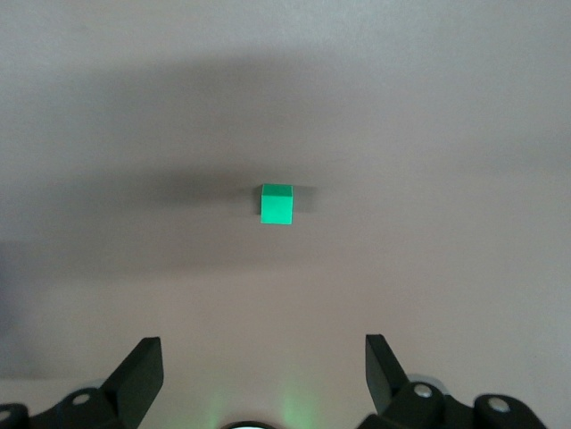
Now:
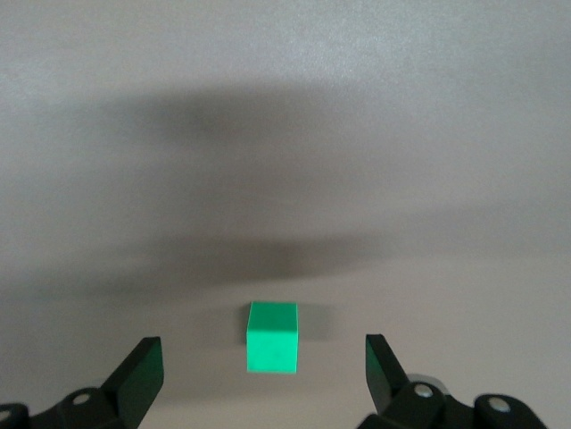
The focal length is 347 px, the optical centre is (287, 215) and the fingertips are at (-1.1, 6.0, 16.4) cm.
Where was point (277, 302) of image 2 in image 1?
[279, 184]
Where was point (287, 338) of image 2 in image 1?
[286, 200]
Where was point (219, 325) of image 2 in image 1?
[240, 200]
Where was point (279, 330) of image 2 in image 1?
[281, 195]
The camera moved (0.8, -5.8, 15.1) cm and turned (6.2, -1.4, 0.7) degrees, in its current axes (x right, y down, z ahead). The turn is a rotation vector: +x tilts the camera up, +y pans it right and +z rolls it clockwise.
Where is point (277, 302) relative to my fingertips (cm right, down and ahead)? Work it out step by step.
In image 1: (279, 184)
Lens distortion: small
Without the rotation = (279, 184) rotated by (-6.2, 1.4, -0.7) degrees = (287, 222)
Disparity in y = 222 - 302 = -80 px
Pixels from centre = 222 - 215 = 7 px
Depth = (focal length · move down - pixels from centre · move ahead) / disparity = (347 · (-5.8) - 7 · 15.1) / (-80) = (-2012.6 - 105.7) / (-80) = -2118.3 / (-80) = 26.5 cm
Right of the camera = (x - centre x) · depth / focal length = (277 - 287) · 26.5 / 347 = -0.8 cm
Down from the camera = (y - centre y) · depth / focal length = (302 - 215) · 26.5 / 347 = 6.6 cm
From the fingertips = (right, down, depth) - fingertips = (-0.8, 6.6, 26.5) - (-1.1, 6.0, 16.4) = (0.3, 0.6, 10.1) cm
Between the fingers? no
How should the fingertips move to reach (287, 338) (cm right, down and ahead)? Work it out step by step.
In image 1: (286, 200)
Lens distortion: small
Without the rotation = (286, 200) rotated by (-6.2, 1.4, -0.7) degrees = (295, 238)
Disparity in y = 238 - 338 = -100 px
Pixels from centre = 238 - 215 = 23 px
Depth = (focal length · move down - pixels from centre · move ahead) / disparity = (347 · (-5.8) - 23 · 15.1) / (-100) = (-2012.6 - 347.3) / (-100) = -2359.9 / (-100) = 23.6 cm
Right of the camera = (x - centre x) · depth / focal length = (287 - 287) · 23.6 / 347 = 0.0 cm
Down from the camera = (y - centre y) · depth / focal length = (338 - 215) · 23.6 / 347 = 8.4 cm
From the fingertips = (right, down, depth) - fingertips = (0.0, 8.4, 23.6) - (-1.1, 6.0, 16.4) = (1.1, 2.4, 7.2) cm
Between the fingers? no
